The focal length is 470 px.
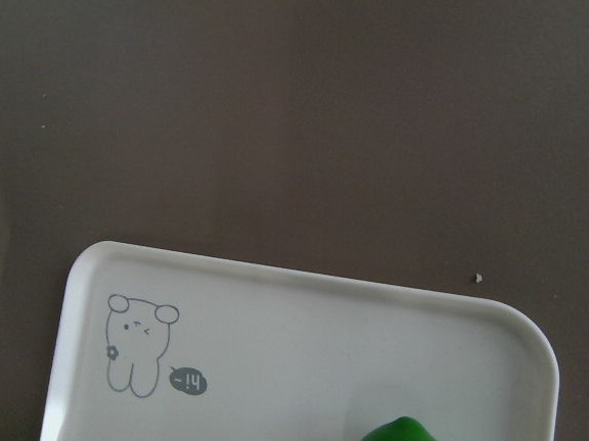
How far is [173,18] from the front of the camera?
1.133 ft

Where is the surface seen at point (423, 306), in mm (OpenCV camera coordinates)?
(69, 46, 253)

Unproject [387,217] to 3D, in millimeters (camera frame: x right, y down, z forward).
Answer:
(53, -1, 269)

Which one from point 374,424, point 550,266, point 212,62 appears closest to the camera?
point 550,266

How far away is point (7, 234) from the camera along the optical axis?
38.2cm

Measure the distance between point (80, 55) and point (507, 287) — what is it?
1.156ft

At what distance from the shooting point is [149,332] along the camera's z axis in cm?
31.7

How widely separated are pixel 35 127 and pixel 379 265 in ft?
0.995

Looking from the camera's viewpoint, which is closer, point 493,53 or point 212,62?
point 493,53

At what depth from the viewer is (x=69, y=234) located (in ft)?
1.173

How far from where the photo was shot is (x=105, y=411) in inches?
12.70

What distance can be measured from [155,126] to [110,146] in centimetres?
4.2

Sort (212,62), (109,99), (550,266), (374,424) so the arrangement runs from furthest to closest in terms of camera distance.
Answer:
(109,99) > (212,62) > (374,424) > (550,266)

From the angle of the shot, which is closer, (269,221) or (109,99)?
(269,221)

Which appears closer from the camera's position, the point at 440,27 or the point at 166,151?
the point at 440,27

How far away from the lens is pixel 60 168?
0.369 metres

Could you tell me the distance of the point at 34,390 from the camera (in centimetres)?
35.1

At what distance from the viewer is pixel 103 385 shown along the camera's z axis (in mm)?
326

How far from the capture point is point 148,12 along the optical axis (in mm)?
355

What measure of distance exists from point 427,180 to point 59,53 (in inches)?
12.37

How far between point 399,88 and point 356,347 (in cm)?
15.1

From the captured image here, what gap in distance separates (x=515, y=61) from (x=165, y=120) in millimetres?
228

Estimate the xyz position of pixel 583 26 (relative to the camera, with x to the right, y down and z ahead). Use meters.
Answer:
(0.150, -0.101, 0.243)
